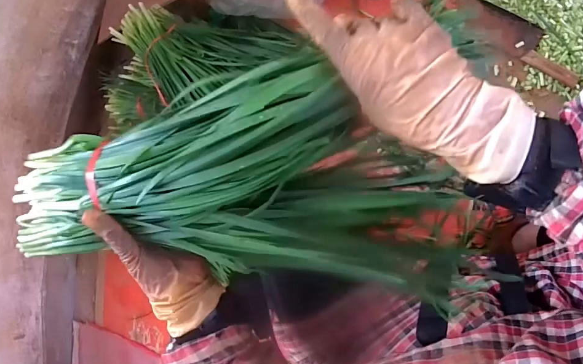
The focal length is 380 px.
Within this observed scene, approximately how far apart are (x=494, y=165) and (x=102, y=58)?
126.3 cm

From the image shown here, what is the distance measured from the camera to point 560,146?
199 millimetres

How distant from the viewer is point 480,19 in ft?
2.170

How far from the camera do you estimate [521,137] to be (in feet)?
0.671

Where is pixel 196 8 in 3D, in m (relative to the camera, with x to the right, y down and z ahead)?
(-0.291, -0.500, 1.000)

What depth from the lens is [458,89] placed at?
0.223 meters

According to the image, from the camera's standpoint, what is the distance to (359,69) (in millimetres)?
238

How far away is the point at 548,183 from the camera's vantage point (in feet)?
0.675

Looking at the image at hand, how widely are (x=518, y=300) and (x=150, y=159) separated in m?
0.388

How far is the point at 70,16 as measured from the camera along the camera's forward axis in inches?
38.69

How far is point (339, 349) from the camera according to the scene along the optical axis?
1.428 ft

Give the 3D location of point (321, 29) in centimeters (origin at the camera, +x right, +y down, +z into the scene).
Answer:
(1.9, -10.8, 25.3)

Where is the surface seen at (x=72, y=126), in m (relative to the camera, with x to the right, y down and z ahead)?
(-0.723, -0.180, 1.082)

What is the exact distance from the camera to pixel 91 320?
1.027 m
